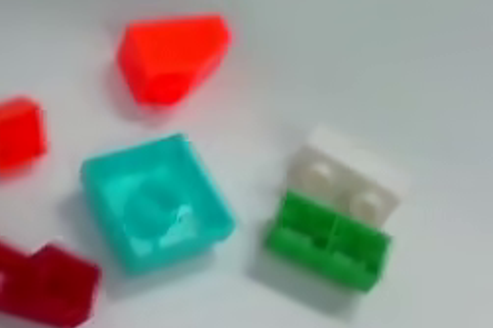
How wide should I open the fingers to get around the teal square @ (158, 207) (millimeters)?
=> 33 millimeters
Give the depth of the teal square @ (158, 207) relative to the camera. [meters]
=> 0.318 meters
